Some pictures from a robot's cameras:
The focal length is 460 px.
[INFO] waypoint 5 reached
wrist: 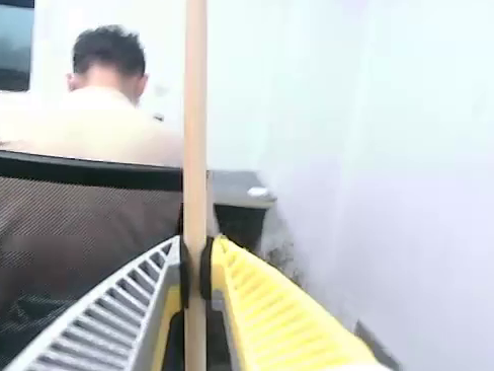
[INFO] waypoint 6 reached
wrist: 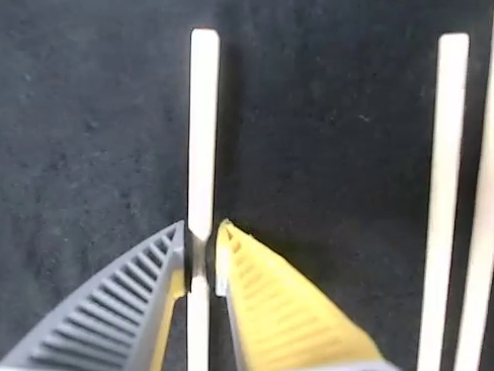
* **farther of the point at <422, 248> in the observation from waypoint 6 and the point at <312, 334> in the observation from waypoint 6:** point at <422, 248> in the observation from waypoint 6
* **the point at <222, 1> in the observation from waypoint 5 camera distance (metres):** 2.32
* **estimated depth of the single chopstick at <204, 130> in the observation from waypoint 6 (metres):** 0.11
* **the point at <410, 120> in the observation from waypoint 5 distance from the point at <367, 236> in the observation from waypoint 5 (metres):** 0.44
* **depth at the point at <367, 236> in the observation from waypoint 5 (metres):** 1.69
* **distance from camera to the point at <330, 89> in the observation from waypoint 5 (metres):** 2.00
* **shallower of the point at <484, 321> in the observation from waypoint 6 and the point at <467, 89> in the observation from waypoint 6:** point at <467, 89> in the observation from waypoint 6
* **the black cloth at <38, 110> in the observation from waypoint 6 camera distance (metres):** 0.10
